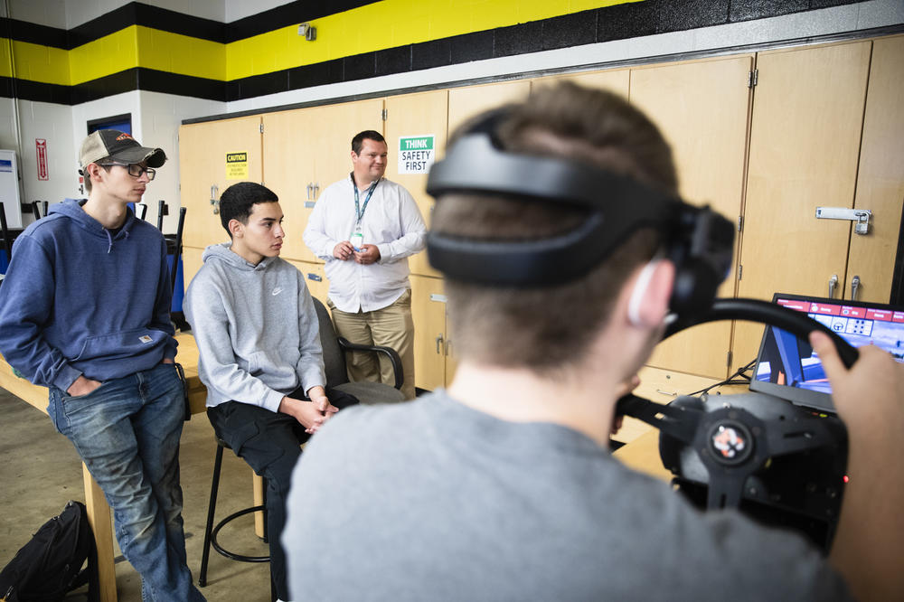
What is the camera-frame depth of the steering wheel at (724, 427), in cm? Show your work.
Edge pixels: (617, 404), (845, 483)
Physical size parallel to the image plane ~ 27.7 cm
Apparent size = sqrt((845 - 617)**2 + (483 - 404)**2) = 241 px
Focal length ~ 590 px
Depth = focal length * physical size / apparent size = 590 * 27.7 / 241 = 67.8 cm
